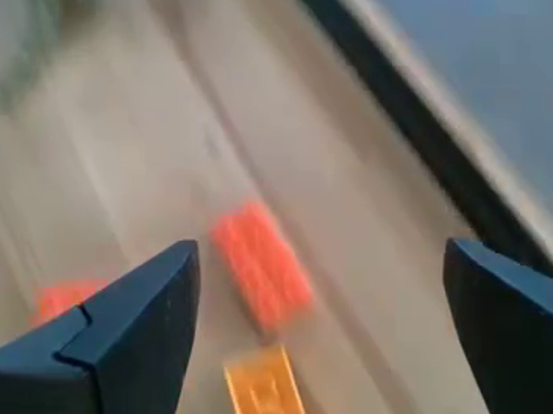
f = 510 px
In the image, the sideways direction away from the orange block seen at <272, 280> for the gripper is right.
Gripper direction (vertical, image) to get closer to the orange block seen at <272, 280>: down.
